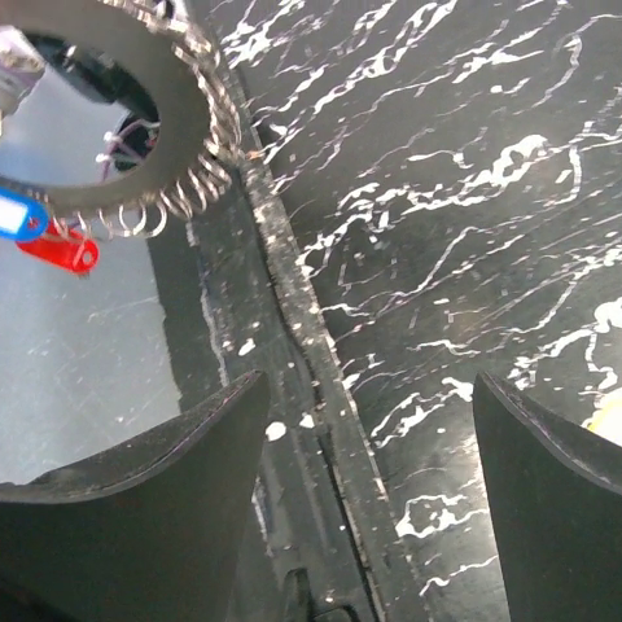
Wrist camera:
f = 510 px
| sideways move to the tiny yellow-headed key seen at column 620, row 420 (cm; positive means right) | 14 |
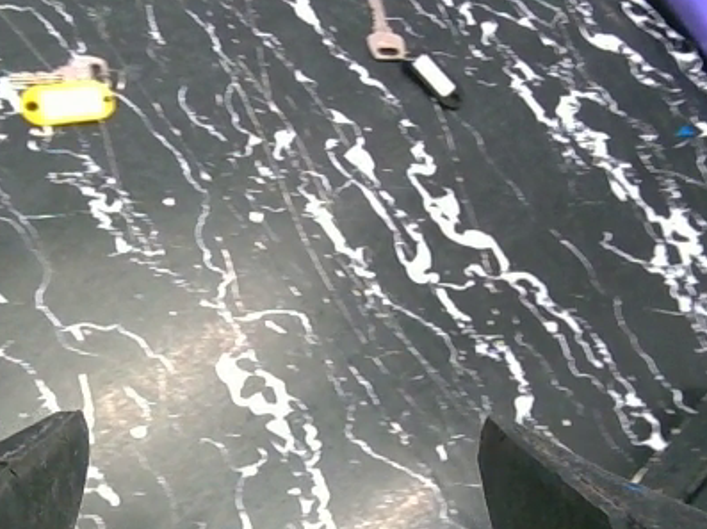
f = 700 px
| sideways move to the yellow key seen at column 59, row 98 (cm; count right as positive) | -12 |
